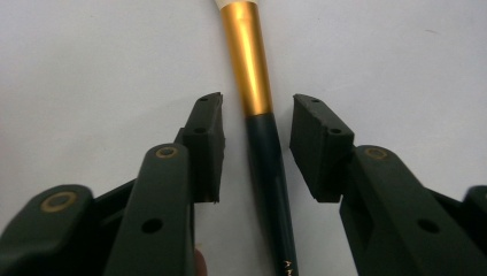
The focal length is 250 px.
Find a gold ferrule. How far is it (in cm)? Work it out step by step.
Position in the image: (239, 13)
Edge pixels: (232, 61), (264, 55)
Apparent size = √((264 − 232)² + (61 − 55)²) = 33 px
Actual size ≈ 1.4 cm
Distance from the camera = focal length × actual size / apparent size = 250 × 1.4 / 33 = 10.6 cm
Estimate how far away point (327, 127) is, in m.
0.076
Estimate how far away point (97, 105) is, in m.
0.103
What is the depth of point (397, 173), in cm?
6.6
